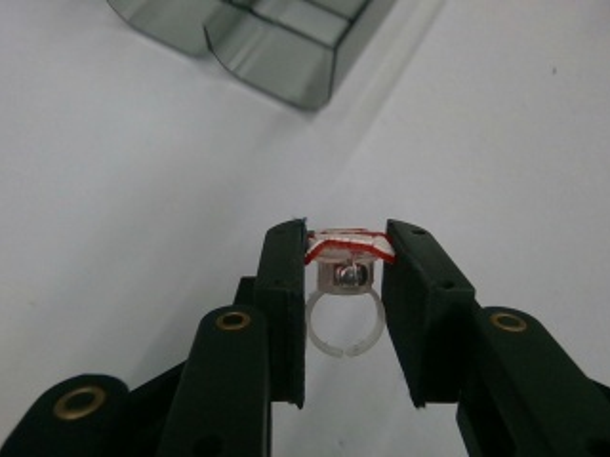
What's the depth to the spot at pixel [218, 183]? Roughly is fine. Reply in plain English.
I'd estimate 183 mm.
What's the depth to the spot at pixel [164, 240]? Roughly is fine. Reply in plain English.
It's about 173 mm away.
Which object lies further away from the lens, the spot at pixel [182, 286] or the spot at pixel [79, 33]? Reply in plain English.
The spot at pixel [79, 33] is further.
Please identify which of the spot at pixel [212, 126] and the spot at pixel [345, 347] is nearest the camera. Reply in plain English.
That's the spot at pixel [345, 347].
